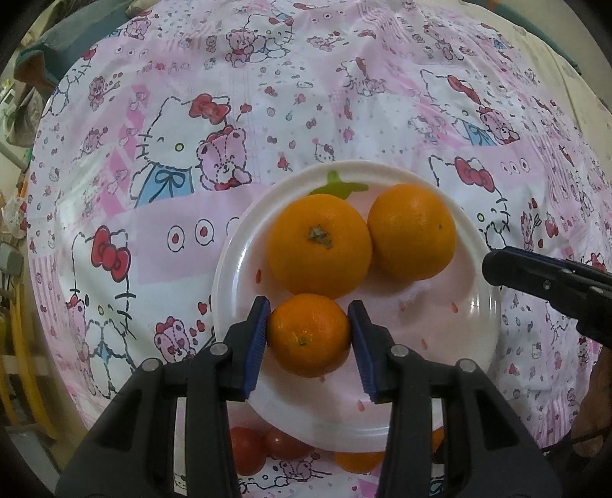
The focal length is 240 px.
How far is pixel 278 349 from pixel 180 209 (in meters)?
0.12

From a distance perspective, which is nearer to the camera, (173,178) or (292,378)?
(292,378)

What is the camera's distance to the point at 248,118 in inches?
7.13

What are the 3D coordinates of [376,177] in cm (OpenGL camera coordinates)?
(5.3, 5.2, -17.0)

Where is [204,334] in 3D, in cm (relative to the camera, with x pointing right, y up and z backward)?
(-6.7, -5.7, -13.5)

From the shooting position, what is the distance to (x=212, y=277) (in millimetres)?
146

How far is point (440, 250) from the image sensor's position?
0.12 meters

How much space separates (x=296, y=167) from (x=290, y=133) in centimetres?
3.3

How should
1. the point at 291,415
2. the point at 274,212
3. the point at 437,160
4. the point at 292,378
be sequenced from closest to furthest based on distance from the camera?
the point at 291,415
the point at 292,378
the point at 274,212
the point at 437,160

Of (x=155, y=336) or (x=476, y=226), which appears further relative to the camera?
(x=476, y=226)

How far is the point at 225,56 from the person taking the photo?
0.689 feet

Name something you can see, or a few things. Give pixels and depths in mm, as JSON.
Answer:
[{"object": "white plate", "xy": [440, 325], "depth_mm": 148}]

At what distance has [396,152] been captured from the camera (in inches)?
7.37

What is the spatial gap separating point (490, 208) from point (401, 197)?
4.62 inches

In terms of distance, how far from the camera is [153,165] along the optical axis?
16.2cm

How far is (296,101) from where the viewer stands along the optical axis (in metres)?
0.19

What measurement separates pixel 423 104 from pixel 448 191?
0.12 m

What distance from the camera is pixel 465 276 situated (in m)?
0.15
